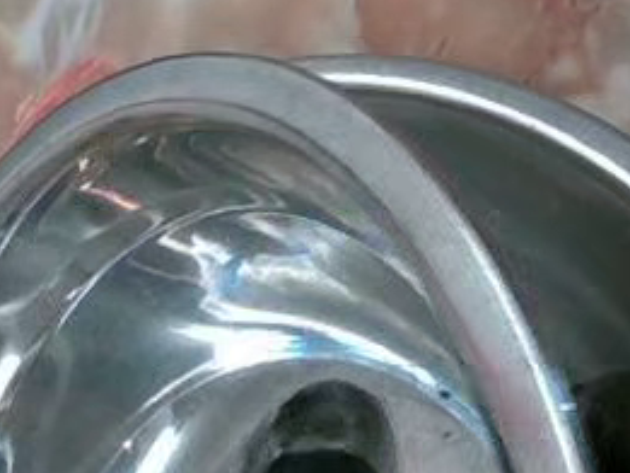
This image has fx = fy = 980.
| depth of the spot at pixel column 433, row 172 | 87 mm |
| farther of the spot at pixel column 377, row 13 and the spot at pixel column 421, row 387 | the spot at pixel column 377, row 13 |
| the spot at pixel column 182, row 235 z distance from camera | 149 mm |
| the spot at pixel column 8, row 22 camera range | 263 mm |
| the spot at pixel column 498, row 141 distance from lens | 131 mm |
